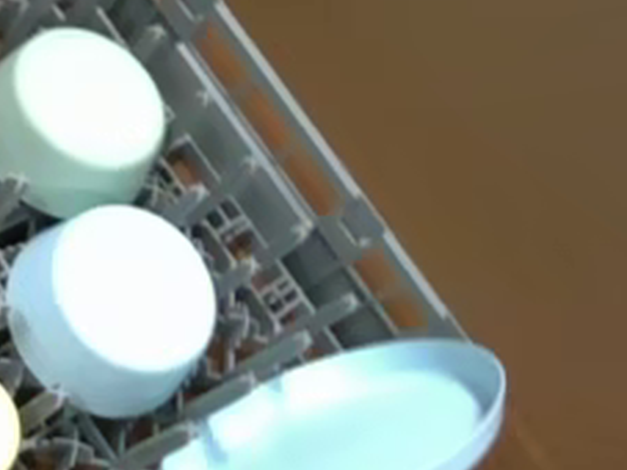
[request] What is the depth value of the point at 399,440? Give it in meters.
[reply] 0.471 m
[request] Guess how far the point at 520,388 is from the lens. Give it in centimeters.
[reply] 76.9 cm
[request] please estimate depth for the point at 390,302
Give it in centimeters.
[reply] 62.0 cm
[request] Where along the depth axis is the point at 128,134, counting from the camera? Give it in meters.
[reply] 0.506 m
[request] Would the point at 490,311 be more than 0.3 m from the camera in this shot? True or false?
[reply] True
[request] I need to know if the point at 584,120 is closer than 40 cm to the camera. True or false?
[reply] False
